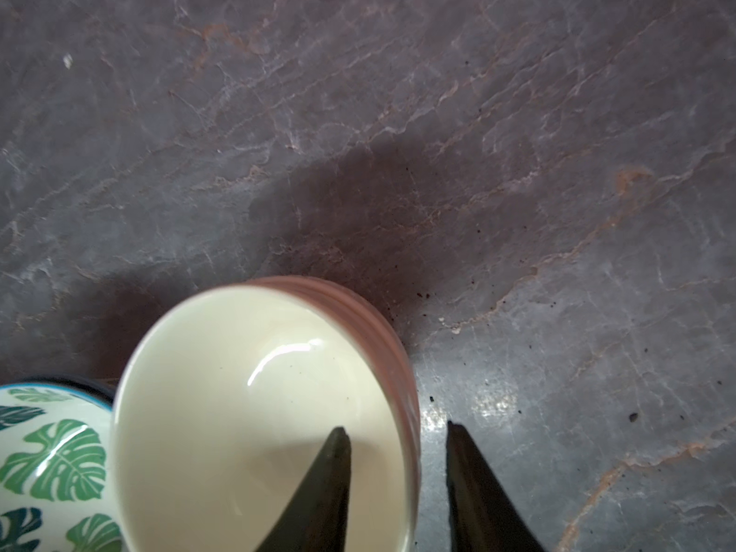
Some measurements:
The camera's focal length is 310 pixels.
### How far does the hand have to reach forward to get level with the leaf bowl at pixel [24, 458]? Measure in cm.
Something like 4.5 cm.

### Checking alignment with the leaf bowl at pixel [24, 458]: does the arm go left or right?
Going by the photo, left.

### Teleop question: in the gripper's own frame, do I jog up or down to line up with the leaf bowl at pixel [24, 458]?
Go down.

